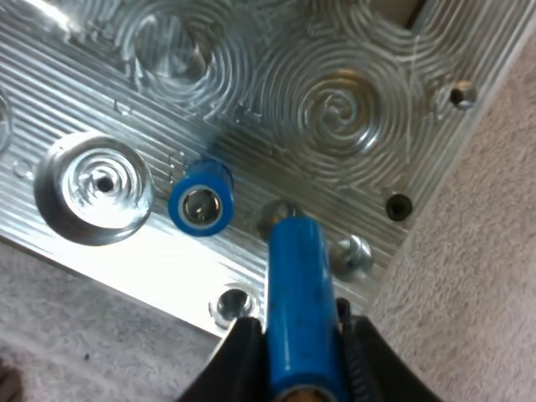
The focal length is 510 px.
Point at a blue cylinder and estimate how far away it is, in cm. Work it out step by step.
Position in the image: (199, 204)
Opposite edges: (169, 198), (232, 198)
Apparent span = 232 - 169 = 63 px
Physical span ≈ 1.7 cm
Distance from the camera = focal length × physical span / apparent span = 510 × 1.7 / 63 = 13.8 cm
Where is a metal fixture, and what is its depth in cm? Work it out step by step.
Position in the image: (94, 188)
Opposite edges: (34, 188), (153, 188)
Apparent span = 153 - 34 = 119 px
Physical span ≈ 4.0 cm
Distance from the camera = focal length × physical span / apparent span = 510 × 4.0 / 119 = 17.1 cm
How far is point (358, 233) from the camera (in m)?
0.19
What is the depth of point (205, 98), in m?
0.18
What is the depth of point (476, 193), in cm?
25.3
